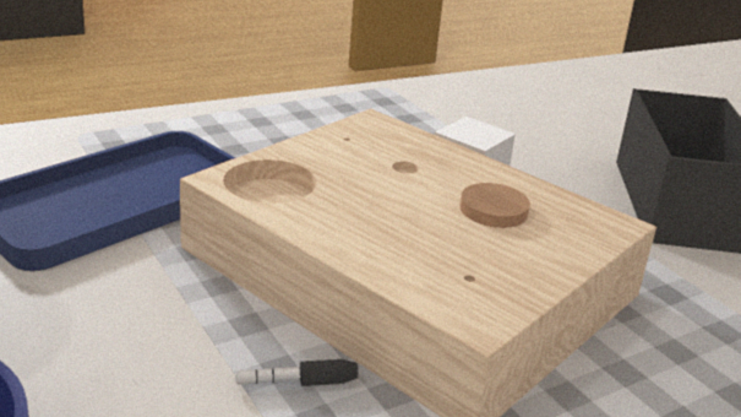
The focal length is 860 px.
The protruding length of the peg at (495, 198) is 0.3 in.
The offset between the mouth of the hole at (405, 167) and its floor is 0.2 in.
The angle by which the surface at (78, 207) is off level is 0°.
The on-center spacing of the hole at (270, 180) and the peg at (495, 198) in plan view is 4.9 in.
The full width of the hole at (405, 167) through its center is 0.6 in.
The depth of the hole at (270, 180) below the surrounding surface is 0.5 in.
